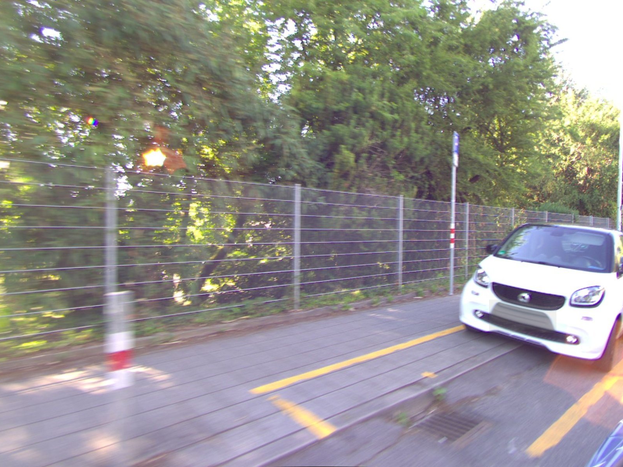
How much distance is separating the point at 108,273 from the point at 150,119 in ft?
6.20

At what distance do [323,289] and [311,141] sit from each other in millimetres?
3106

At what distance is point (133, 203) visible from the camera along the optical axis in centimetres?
477

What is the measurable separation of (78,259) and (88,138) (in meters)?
1.24

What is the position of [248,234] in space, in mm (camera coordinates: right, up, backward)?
(-1300, -26, -8090)

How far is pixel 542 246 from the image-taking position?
19.7ft

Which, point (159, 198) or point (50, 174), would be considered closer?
point (50, 174)

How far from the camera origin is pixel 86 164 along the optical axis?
13.3 ft

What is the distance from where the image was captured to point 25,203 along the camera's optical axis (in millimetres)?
4224

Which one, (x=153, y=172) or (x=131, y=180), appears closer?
(x=131, y=180)

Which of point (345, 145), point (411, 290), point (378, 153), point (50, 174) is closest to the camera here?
point (50, 174)

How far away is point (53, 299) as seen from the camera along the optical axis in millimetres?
4565

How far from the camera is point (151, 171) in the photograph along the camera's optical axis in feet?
16.8

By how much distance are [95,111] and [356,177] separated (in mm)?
4135

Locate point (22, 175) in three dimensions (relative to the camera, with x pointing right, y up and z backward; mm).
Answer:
(-2862, 553, -3909)

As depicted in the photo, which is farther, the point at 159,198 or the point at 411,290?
the point at 411,290

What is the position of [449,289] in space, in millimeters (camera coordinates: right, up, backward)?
(2920, -1141, -8077)

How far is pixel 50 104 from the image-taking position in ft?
14.0

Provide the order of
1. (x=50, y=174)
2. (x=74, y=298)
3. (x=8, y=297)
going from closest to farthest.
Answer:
1. (x=50, y=174)
2. (x=8, y=297)
3. (x=74, y=298)

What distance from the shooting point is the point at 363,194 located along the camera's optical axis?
24.7 ft

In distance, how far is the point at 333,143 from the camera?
6779mm

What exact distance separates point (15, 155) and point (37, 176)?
0.27 m

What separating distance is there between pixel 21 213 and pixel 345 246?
17.2ft
